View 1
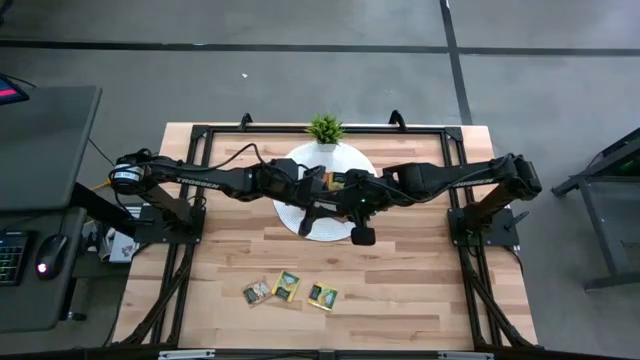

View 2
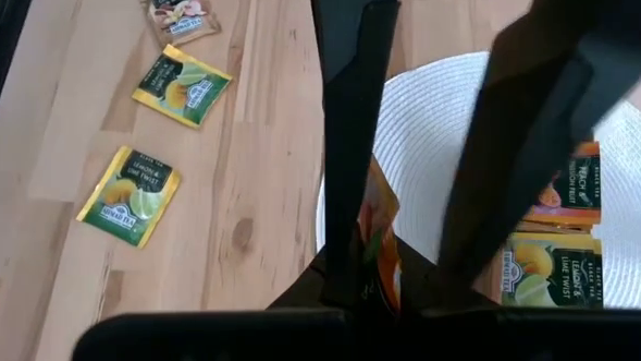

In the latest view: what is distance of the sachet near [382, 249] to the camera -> approximately 0.082 m
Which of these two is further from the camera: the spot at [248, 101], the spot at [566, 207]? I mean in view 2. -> the spot at [248, 101]
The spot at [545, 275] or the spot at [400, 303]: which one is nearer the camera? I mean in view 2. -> the spot at [400, 303]
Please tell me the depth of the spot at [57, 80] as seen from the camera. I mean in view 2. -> approximately 0.353 m
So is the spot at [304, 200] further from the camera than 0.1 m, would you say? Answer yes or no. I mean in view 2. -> yes
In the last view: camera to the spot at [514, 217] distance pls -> approximately 0.069 m
